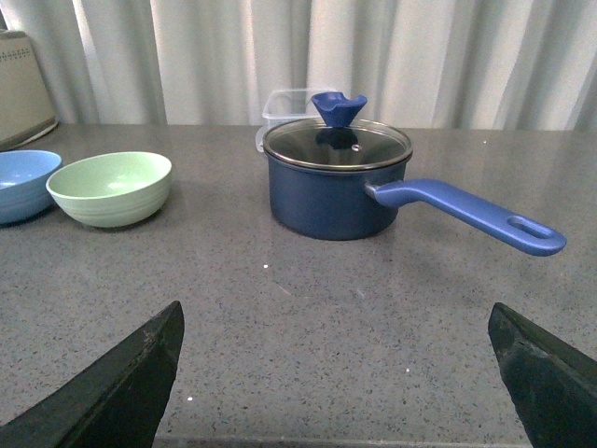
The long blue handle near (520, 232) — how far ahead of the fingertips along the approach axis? 0.140 metres
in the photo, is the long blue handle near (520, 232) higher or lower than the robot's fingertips higher
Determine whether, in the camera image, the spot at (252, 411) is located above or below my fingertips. below
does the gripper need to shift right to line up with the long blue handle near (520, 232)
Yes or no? yes
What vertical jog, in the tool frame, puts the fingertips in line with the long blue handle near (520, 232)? down by 0.058 metres
